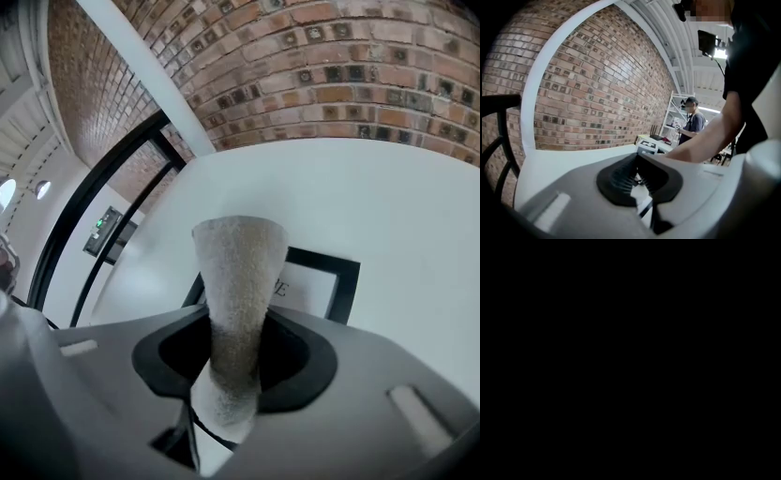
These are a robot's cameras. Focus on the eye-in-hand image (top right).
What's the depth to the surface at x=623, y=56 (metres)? 0.660
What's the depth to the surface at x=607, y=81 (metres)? 0.634
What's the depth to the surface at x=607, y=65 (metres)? 0.583
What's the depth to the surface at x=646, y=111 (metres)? 1.194
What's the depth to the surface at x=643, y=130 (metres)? 1.273
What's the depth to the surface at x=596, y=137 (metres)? 0.683
